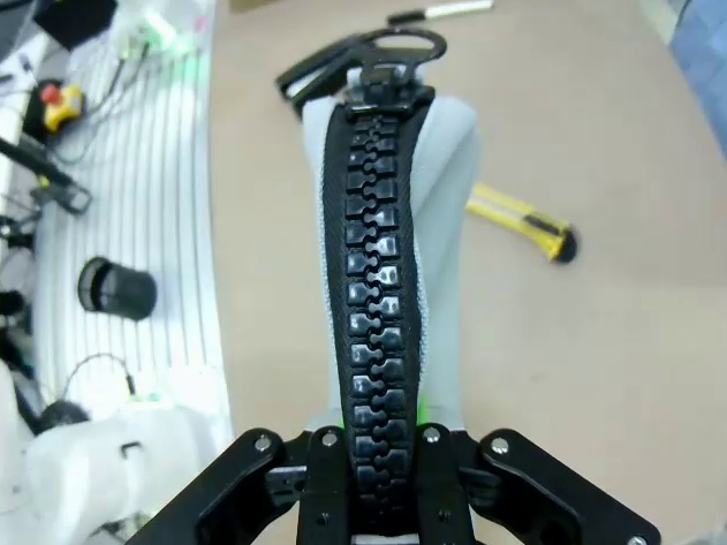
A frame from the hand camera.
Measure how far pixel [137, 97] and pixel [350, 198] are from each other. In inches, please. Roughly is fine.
Around 31in.
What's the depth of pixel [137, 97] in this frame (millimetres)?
Around 685mm.
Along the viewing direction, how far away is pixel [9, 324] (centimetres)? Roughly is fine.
Around 59cm.
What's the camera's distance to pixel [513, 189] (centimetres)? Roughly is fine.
Around 38cm.
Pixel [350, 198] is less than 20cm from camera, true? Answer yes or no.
Yes.
